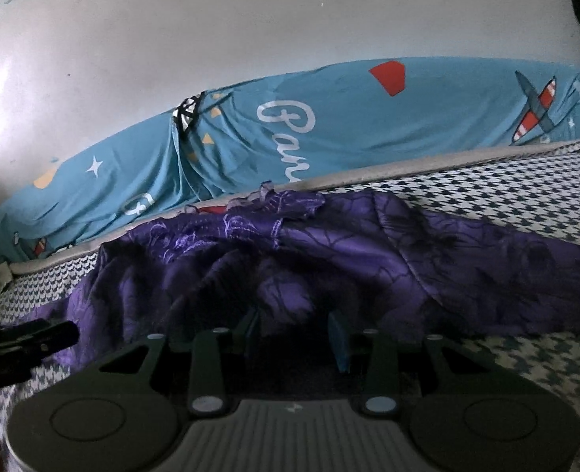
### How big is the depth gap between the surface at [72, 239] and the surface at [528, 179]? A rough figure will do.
Roughly 0.18 metres.

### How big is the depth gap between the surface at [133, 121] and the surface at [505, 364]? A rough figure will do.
Roughly 0.33 metres.

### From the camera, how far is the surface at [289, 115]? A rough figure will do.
That's 0.41 metres.

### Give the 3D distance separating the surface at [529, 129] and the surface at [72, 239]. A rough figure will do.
My estimate is 0.92 metres.

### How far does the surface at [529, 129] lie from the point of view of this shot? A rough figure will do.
About 0.38 metres.

